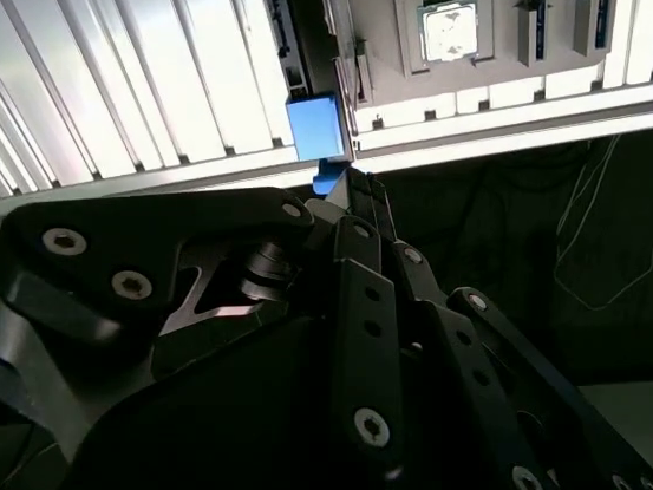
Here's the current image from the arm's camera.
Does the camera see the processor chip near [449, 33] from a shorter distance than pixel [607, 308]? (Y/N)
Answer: Y
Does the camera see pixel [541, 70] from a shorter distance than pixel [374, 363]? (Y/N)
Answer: N
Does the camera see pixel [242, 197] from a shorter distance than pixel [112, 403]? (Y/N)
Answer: N
